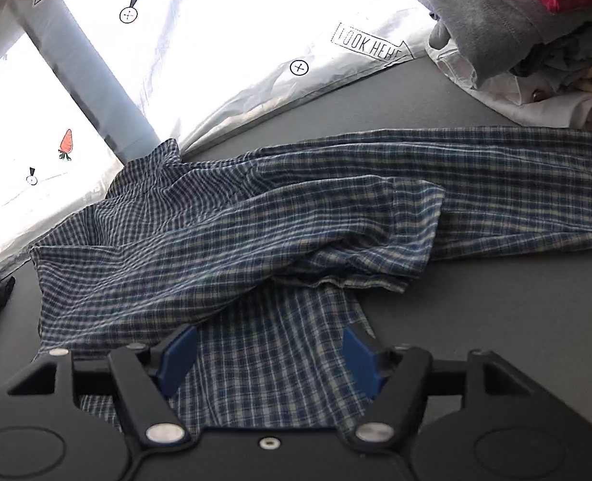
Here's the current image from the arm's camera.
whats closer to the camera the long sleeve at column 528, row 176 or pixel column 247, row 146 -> the long sleeve at column 528, row 176
